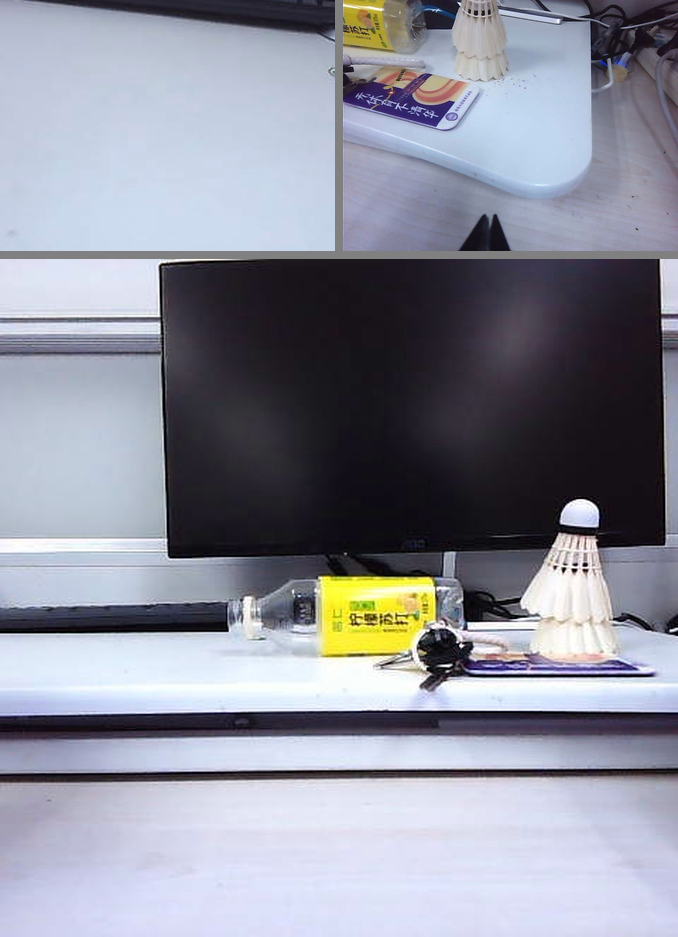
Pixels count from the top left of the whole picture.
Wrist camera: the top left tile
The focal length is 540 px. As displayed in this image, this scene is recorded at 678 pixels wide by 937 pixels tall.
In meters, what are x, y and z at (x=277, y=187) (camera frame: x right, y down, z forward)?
(0.059, 0.033, 0.284)

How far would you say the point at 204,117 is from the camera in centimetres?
33.4

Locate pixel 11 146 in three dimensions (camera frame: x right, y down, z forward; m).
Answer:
(-0.078, 0.011, 0.278)

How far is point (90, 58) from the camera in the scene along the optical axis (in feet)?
1.230

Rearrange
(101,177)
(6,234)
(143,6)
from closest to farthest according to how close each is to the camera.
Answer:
(6,234), (101,177), (143,6)

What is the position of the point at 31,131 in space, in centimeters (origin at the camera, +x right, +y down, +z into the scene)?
(-7.1, 0.3, 29.2)

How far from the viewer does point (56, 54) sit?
1.218 ft

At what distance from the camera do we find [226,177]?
285 mm

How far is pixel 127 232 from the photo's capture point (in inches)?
9.39

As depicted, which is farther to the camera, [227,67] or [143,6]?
[143,6]

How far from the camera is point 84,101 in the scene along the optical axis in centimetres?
32.7

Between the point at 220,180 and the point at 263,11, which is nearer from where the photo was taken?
the point at 220,180

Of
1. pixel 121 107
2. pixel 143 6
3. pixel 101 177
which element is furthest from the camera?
pixel 143 6

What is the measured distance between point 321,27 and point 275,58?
8.5 centimetres

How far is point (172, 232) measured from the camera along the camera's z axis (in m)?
0.243

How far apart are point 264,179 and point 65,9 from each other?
22.9 cm

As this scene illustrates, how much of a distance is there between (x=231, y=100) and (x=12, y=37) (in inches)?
6.03

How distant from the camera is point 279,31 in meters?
0.477

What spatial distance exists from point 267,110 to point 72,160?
14.1 cm

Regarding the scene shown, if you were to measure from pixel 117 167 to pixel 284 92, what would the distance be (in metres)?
0.157

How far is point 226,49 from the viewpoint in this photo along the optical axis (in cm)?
42.8

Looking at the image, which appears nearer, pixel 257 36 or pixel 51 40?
pixel 51 40

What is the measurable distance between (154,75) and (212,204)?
13.3 centimetres
